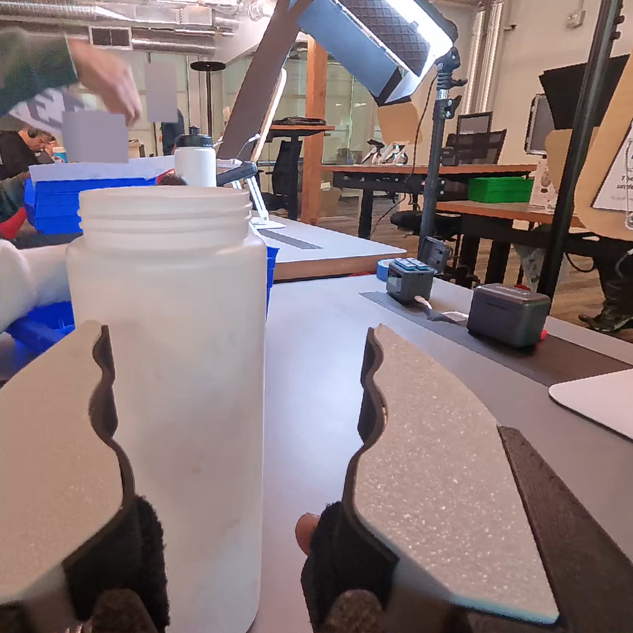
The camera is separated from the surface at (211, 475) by 159 mm.
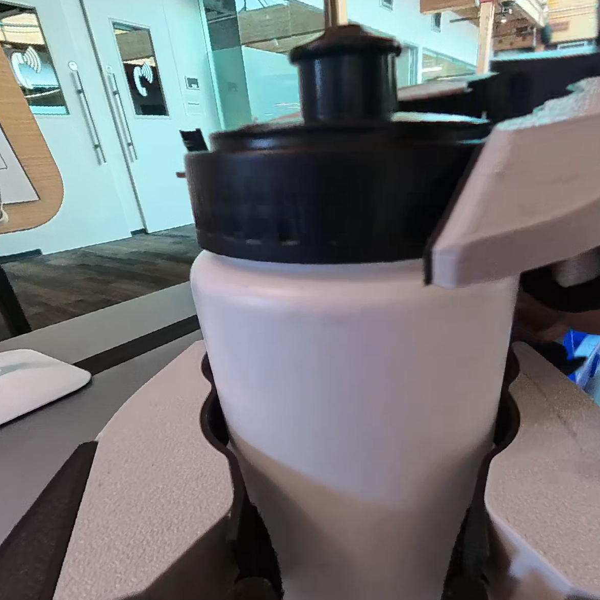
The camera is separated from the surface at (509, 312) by 75 mm.
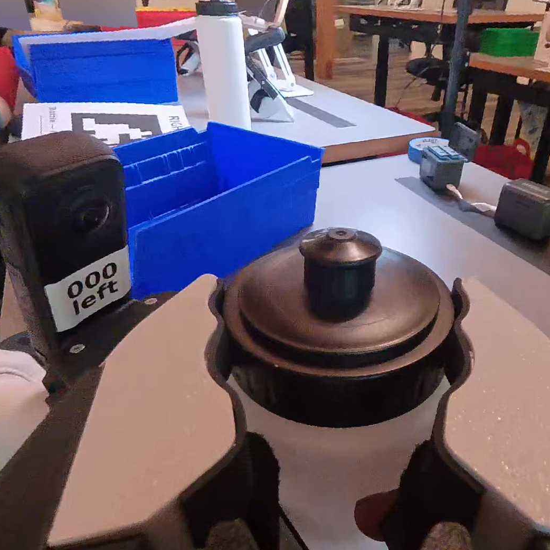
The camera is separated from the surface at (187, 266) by 448 mm.
